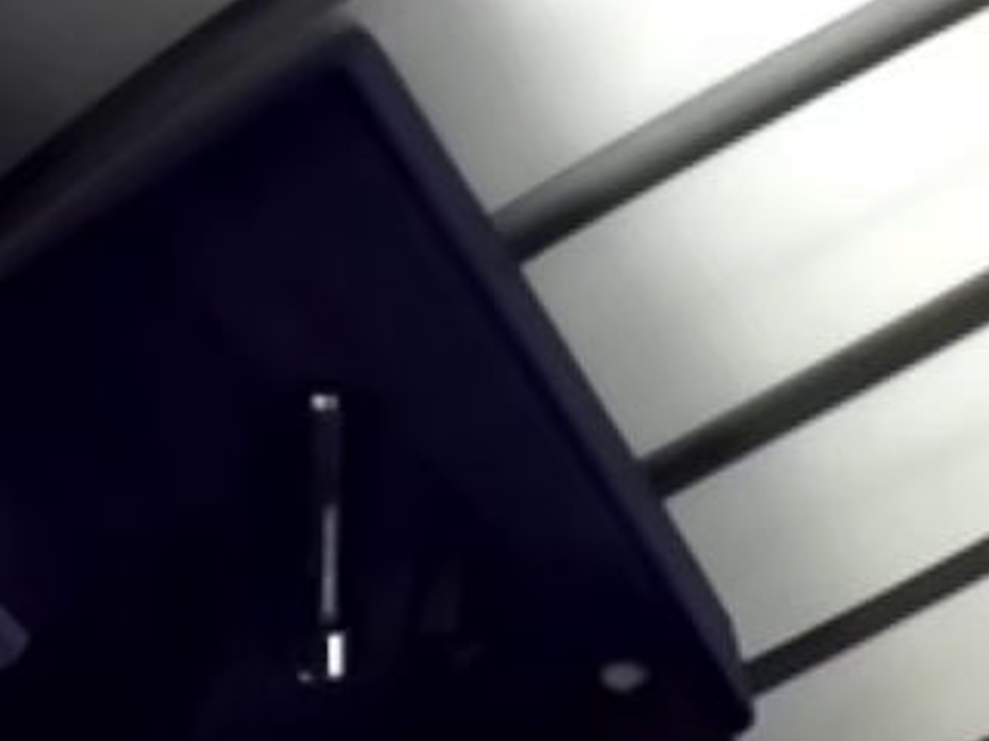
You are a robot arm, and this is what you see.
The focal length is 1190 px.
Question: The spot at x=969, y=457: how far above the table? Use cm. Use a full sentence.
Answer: Measured up from the table, the spot at x=969, y=457 is at 0.0 cm.

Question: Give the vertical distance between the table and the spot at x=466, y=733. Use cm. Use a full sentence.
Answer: Relative to the table, the height of the spot at x=466, y=733 is 8.7 cm.

